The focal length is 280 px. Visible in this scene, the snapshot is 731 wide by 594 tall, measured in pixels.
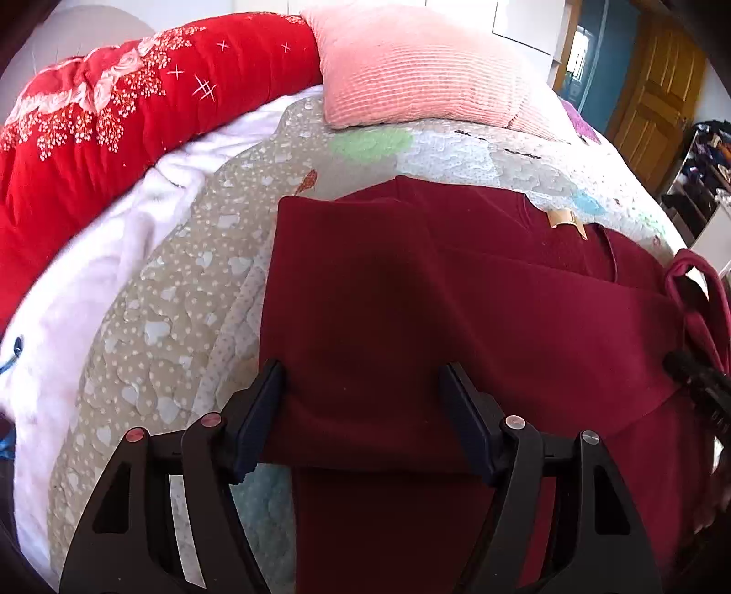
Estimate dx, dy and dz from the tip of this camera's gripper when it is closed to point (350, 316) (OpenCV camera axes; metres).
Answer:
(-0.005, -0.027, -0.003)

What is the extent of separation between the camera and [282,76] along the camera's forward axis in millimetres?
324

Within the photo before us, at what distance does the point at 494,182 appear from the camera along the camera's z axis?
230mm

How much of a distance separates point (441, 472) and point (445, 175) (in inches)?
9.09

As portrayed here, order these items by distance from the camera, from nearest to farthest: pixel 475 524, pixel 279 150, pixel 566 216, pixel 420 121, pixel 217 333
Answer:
pixel 475 524 < pixel 217 333 < pixel 566 216 < pixel 279 150 < pixel 420 121

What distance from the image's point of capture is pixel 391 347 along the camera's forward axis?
121 mm

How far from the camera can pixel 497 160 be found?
9.98 inches

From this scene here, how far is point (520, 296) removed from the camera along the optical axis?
0.143 metres

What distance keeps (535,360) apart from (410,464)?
82 mm

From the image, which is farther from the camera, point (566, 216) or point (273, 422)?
point (566, 216)

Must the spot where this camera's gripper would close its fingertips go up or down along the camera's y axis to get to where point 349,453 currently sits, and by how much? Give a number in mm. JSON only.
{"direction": "down", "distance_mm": 25}

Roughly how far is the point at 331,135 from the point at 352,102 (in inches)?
1.77

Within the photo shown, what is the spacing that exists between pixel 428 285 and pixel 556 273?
100 mm

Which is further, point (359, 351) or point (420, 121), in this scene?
point (420, 121)

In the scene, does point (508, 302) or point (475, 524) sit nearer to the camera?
point (475, 524)

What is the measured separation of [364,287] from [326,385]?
49mm

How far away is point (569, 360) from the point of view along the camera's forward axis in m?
0.124

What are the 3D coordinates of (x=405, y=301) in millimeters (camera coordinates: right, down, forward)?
(20, 1, 131)

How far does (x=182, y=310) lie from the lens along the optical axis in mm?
143

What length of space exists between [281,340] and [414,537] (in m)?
0.105

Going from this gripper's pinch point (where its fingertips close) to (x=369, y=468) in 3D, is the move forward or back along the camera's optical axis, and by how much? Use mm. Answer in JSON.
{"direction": "back", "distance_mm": 34}

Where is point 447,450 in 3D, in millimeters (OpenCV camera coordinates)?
(35, 61, 99)

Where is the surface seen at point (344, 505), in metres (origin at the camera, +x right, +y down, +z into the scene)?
(-0.007, 0.082, 0.091)

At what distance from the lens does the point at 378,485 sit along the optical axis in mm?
96

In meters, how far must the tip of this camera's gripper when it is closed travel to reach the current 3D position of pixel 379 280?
0.046

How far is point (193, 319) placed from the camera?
0.466 ft

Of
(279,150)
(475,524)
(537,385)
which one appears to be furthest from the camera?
(279,150)
